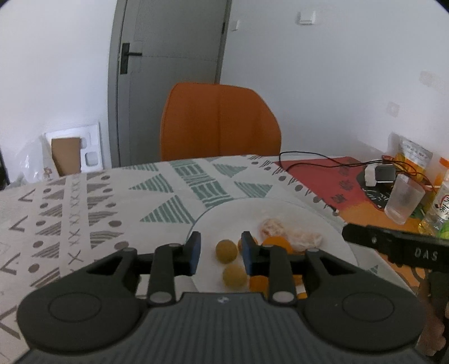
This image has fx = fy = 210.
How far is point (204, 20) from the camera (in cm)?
123.9
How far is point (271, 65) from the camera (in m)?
1.07
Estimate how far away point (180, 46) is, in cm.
128.5
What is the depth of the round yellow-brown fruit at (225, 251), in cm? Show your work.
Physical span ≈ 2.5 cm
Opposite edges: (215, 254), (237, 248)
Span in the image = √((237 - 215)² + (254 - 248)²) = 23 px
Distance = focal length × physical span / span in the image = 210 × 2.5 / 23 = 22.8 cm
